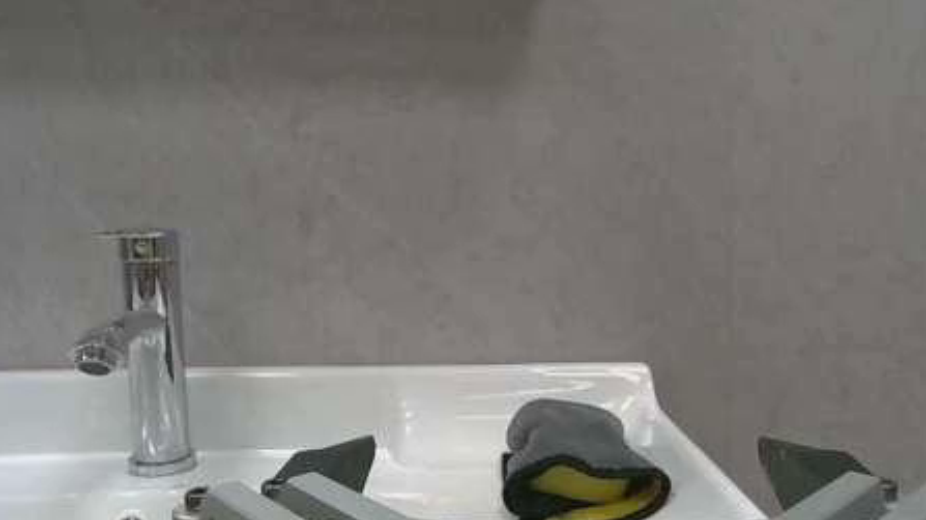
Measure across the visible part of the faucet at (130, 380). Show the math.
Actual span ≈ 18.9 cm
Edge pixels: (118, 231), (139, 474)
Span in pixels = √((139 - 118)² + (474 - 231)²) = 244 px
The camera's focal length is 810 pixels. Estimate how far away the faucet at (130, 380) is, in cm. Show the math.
Distance from the camera = focal length × actual span / span in pixels = 810 × 18.9 / 244 = 62.7 cm
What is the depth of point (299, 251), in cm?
69.4
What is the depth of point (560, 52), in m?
0.70
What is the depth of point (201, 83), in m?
0.68
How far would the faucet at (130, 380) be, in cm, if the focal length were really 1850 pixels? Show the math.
Distance from the camera = focal length × actual span / span in pixels = 1850 × 18.9 / 244 = 143.3 cm
